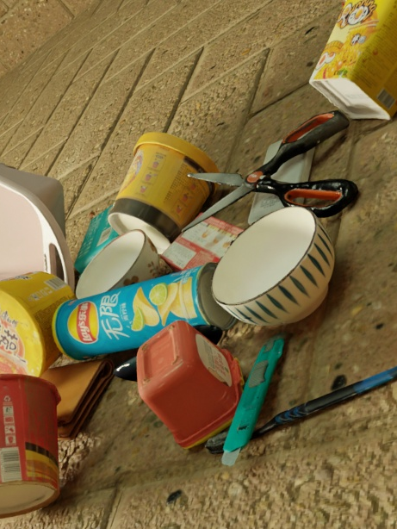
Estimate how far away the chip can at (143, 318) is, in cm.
83.9
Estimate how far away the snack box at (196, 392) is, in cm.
70.1
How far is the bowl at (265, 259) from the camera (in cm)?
72.0
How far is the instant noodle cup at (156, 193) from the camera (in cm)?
99.5
